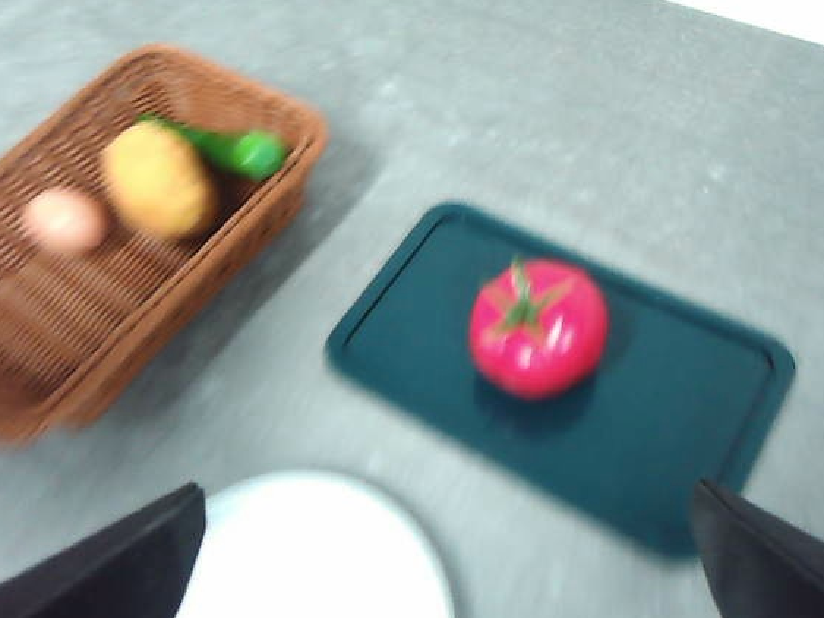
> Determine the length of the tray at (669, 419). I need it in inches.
~10.4 in
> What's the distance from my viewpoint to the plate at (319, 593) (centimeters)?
~36.7 cm
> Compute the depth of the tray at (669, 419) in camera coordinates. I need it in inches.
~15.6 in
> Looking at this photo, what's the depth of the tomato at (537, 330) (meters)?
~0.359 m
